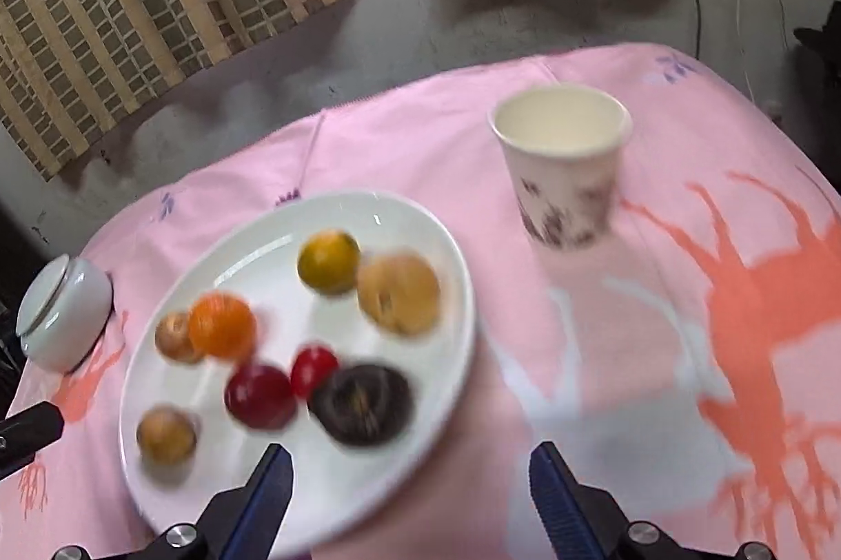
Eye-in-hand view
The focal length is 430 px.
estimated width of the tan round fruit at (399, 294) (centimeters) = 4
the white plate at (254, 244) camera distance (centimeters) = 31
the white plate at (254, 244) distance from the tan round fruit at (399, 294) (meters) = 0.16
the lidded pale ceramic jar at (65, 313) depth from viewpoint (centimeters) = 33
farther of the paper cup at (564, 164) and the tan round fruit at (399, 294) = tan round fruit
